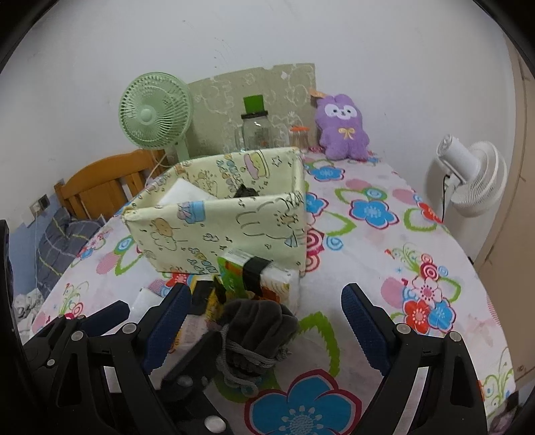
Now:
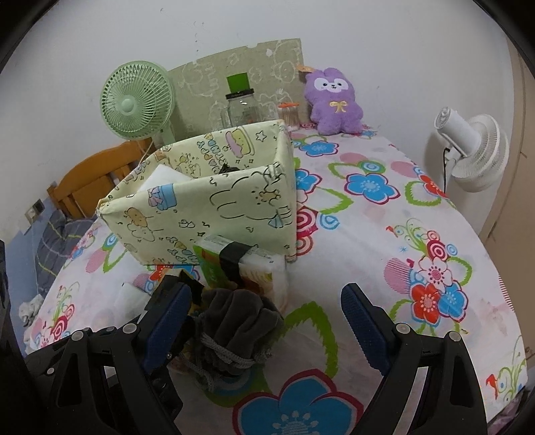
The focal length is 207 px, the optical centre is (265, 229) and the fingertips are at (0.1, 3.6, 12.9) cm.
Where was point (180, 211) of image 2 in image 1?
[206, 225]
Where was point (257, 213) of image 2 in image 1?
[276, 233]
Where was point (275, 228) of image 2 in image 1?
[290, 246]
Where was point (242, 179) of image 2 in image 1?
[268, 203]
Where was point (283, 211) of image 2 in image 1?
[298, 233]
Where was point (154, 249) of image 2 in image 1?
[174, 257]
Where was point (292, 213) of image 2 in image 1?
[305, 234]
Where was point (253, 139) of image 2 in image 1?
[269, 163]
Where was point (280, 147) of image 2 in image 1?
[299, 176]
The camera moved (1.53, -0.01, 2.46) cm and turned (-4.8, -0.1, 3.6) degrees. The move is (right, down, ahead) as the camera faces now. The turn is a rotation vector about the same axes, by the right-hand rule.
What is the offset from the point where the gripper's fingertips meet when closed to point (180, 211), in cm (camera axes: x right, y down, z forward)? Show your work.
In image 1: (206, 225)
Lens distortion: too large to triangulate
Depth ≈ 15.5 cm
Right of the camera ≈ -6.9 cm
Down from the camera ≈ -1.4 cm
Offset = (right, down, depth) − fingertips = (-6.9, -1.4, 15.5) − (0.1, 3.6, 12.9) = (-7.0, -5.0, 2.6) cm
Would closing now pinch that exact spot? no
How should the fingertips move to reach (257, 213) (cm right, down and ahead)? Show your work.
In image 1: (276, 233)
Lens distortion: small
Without the rotation = (276, 233) rotated by (4.8, 0.1, -3.6) degrees = (276, 215)
Parallax in x = 276 − 257 = 19 px
Pixels from centre = 276 − 265 = 11 px
Depth = (focal length × move right − pixels from centre × move ahead) ÷ parallax = (207 × 1.53 − 11 × 2.46) ÷ 19 = (316.71 − 27.06) ÷ 19 = 289.65 ÷ 19 = 15.2 cm
Right of the camera = (x − centre x) × depth ÷ focal length = (257 − 265) × 15.2 ÷ 207 = -0.6 cm
Down from the camera = (y − centre y) × depth ÷ focal length = (213 − 229) × 15.2 ÷ 207 = -1.2 cm
Offset = (right, down, depth) − fingertips = (-0.6, -1.2, 15.2) − (0.1, 3.6, 12.9) = (-0.7, -4.8, 2.3) cm
Would closing now pinch that exact spot? no
